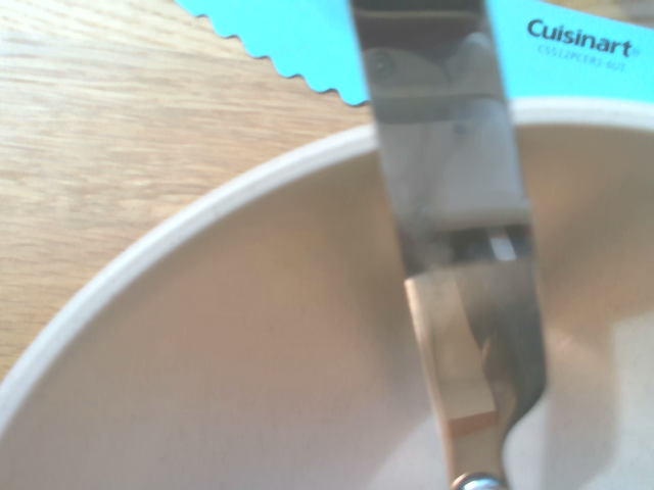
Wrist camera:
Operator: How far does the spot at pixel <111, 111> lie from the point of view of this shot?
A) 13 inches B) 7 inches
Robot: B)
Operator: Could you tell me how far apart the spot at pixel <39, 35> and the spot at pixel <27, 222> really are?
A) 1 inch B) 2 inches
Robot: B)
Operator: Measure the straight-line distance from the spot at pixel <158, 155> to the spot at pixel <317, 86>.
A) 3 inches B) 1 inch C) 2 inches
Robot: C)
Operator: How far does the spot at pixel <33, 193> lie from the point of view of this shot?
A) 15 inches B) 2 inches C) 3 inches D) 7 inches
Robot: D)
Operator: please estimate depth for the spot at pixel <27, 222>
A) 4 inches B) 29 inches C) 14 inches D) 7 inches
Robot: D)
